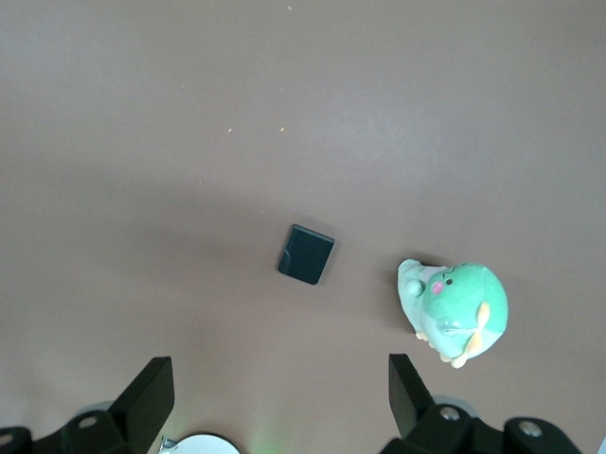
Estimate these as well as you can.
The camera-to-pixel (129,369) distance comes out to 66.2 centimetres.
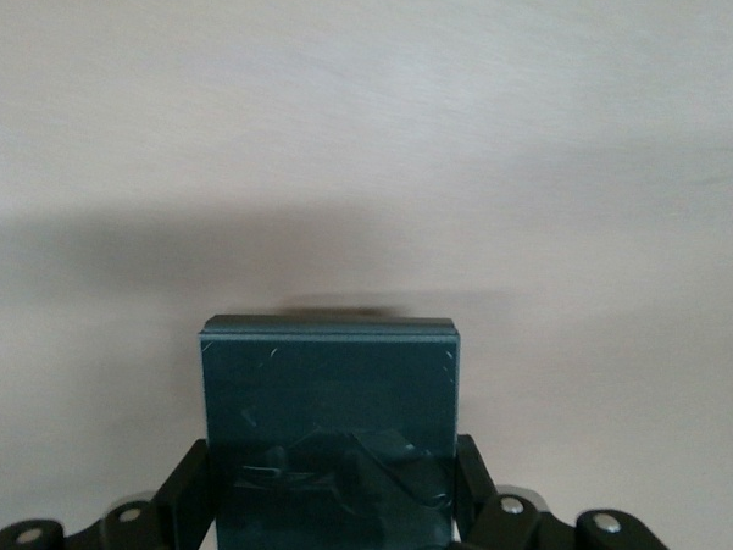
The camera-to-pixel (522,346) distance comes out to 17.8 centimetres.
